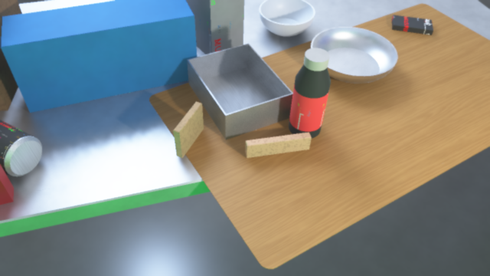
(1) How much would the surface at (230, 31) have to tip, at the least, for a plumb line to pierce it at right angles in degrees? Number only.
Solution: 90
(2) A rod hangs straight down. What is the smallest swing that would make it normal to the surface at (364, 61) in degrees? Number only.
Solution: 0
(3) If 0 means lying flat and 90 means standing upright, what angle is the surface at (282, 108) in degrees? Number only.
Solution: 90
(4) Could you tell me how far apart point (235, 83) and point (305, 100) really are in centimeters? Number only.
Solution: 15.9
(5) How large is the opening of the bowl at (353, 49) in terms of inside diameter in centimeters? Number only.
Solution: 13.2
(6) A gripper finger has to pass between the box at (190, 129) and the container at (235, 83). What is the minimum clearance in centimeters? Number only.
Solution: 1.9
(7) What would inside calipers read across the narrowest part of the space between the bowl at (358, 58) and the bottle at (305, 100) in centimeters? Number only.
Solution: 7.7
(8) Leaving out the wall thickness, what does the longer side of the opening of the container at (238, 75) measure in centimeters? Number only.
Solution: 13.2
